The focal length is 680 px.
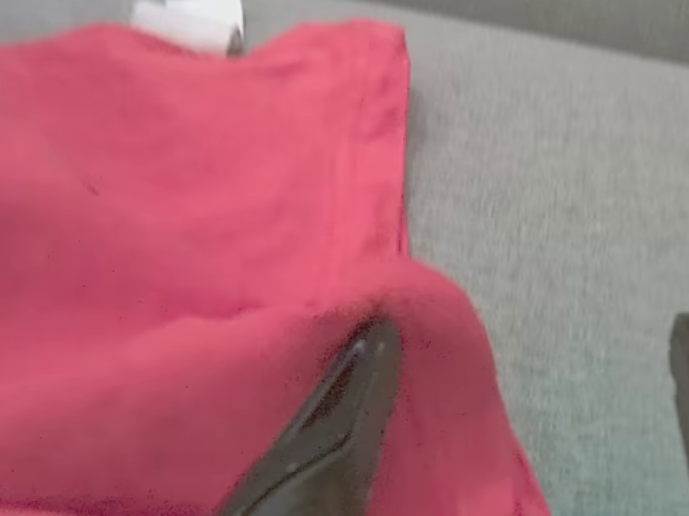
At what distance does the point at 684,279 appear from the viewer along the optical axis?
16.3 cm

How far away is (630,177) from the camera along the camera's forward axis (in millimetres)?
188

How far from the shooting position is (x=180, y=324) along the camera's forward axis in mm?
130

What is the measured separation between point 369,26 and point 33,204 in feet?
0.346

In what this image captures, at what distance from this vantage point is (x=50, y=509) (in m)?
0.124

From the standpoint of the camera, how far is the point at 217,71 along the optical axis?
202mm

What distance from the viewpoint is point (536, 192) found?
7.21 inches

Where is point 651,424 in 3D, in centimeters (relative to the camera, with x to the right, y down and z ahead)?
(6.6, 3.7, 13.8)

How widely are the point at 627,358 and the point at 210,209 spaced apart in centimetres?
10.3

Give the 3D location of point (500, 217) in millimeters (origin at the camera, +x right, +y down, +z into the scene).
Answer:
(41, -11, 177)

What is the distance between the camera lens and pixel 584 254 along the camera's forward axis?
169 mm

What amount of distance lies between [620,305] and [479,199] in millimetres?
48

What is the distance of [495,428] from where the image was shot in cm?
11.5

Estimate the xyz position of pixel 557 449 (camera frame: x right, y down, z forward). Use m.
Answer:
(0.044, 0.040, 0.136)

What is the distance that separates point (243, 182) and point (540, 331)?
80 mm

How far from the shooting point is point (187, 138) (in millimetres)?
186

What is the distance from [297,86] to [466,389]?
11.3cm

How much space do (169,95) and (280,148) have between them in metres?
0.033
